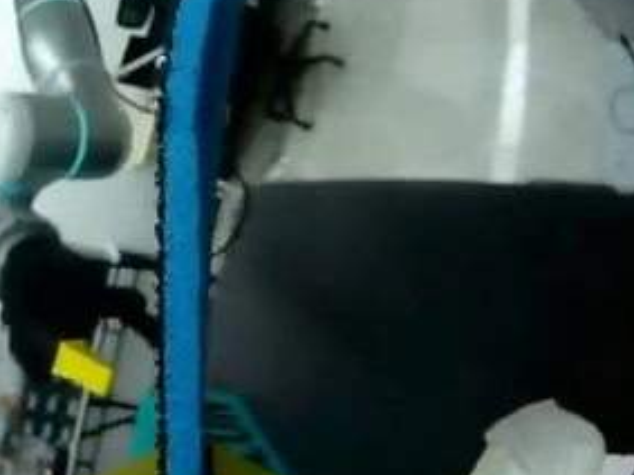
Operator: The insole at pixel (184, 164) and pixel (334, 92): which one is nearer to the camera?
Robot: insole at pixel (184, 164)
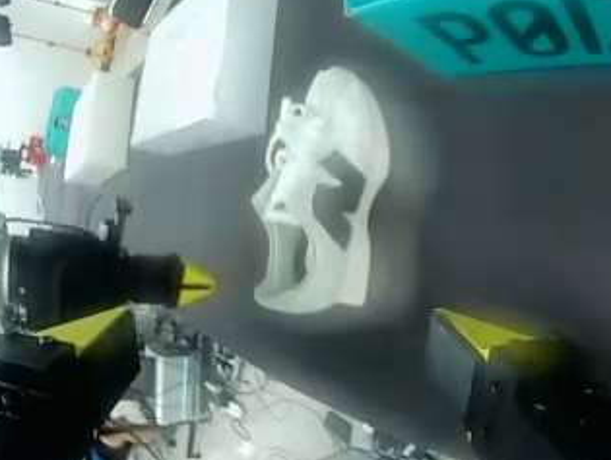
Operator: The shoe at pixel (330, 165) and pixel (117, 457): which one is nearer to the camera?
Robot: shoe at pixel (330, 165)
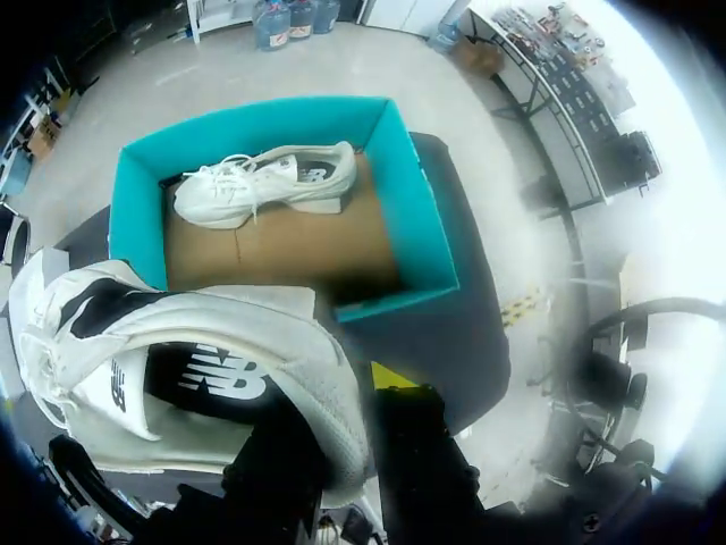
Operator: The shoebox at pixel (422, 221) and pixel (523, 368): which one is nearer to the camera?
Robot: shoebox at pixel (422, 221)
